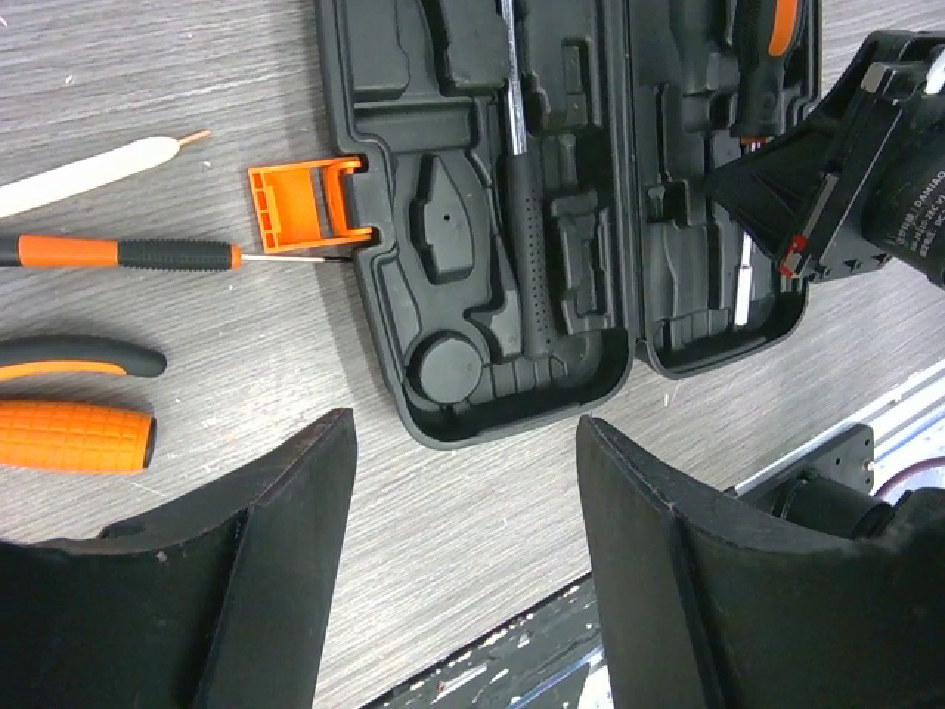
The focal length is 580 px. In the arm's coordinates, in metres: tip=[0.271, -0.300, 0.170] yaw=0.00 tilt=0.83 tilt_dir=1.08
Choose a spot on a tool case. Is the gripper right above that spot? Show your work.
Tool case: at (628, 80)
Where the gripper would land: (323, 341)
Gap right in the image ≈ 0.150 m
Gap up in the image ≈ 0.131 m
Image right, in the arm's axes = (cos(yaw), sin(yaw)) = (cos(0.00), sin(0.00)) = (1.000, 0.000)
Image up, in the arm's axes = (-sin(yaw), cos(yaw)) = (0.000, 1.000)
Move = gap right · image right + gap up · image up = 0.150 · (1.000, 0.000) + 0.131 · (0.000, 1.000) = (0.150, 0.131) m
Goal = tip + move = (0.271, -0.300) + (0.150, 0.131) = (0.421, -0.169) m
Distance to move = √(0.150² + 0.131²) = 0.199 m
Lined up (within 0.02 m)? 0.199 ≥ 0.02, so no
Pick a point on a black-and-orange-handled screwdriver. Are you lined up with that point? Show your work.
Black-and-orange-handled screwdriver: at (31, 251)
Where the gripper would land: (323, 341)
Gap right in the image ≈ -0.110 m
Gap up in the image ≈ 0.042 m
Image right, in the arm's axes = (cos(yaw), sin(yaw)) = (cos(0.00), sin(0.00)) = (1.000, 0.000)
Image up, in the arm's axes = (-sin(yaw), cos(yaw)) = (0.000, 1.000)
Move = gap right · image right + gap up · image up = -0.110 · (1.000, 0.000) + 0.042 · (0.000, 1.000) = (-0.110, 0.042) m
Goal = tip + move = (0.271, -0.300) + (-0.110, 0.042) = (0.161, -0.258) m
Distance to move = √((-0.110)² + 0.042²) = 0.118 m
Lined up (within 0.02 m)? 0.118 ≥ 0.02, so no
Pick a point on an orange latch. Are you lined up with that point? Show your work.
Orange latch: at (284, 188)
Where the gripper would land: (323, 341)
Gap right in the image ≈ -0.017 m
Gap up in the image ≈ 0.070 m
Image right, in the arm's axes = (cos(yaw), sin(yaw)) = (cos(0.00), sin(0.00)) = (1.000, 0.000)
Image up, in the arm's axes = (-sin(yaw), cos(yaw)) = (0.000, 1.000)
Move = gap right · image right + gap up · image up = -0.017 · (1.000, 0.000) + 0.070 · (0.000, 1.000) = (-0.017, 0.070) m
Goal = tip + move = (0.271, -0.300) + (-0.017, 0.070) = (0.254, -0.230) m
Distance to move = √((-0.017)² + 0.070²) = 0.072 m
Lined up (within 0.02 m)? 0.072 ≥ 0.02, so no
